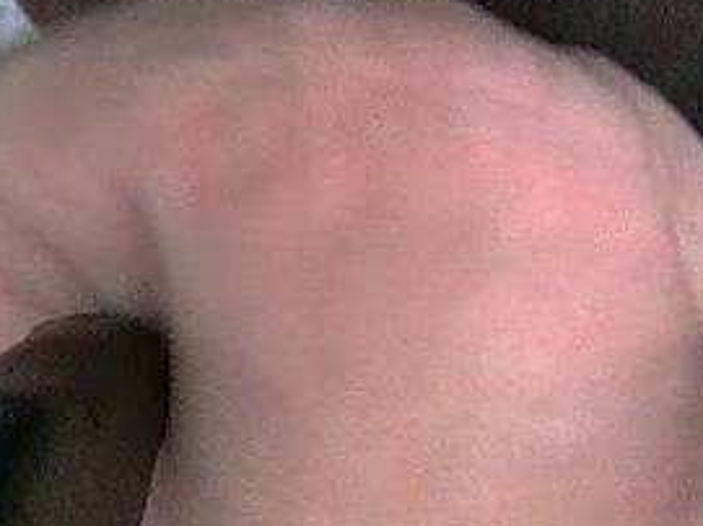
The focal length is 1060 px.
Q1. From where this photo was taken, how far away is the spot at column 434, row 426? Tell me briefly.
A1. The depth is 3.6 inches.

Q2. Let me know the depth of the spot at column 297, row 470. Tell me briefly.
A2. Looks like 3.7 inches.

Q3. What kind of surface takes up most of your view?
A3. A soft-looking, pinkish surface fills most of the view.

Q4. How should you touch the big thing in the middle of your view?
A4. Gently, with very light pressure

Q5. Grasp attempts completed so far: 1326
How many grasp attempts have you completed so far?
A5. I have completed 1326 grasp attempts so far.

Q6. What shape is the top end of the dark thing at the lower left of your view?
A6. Rounded

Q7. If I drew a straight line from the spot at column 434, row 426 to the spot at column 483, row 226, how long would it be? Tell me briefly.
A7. Straight line: 0.7 inches.

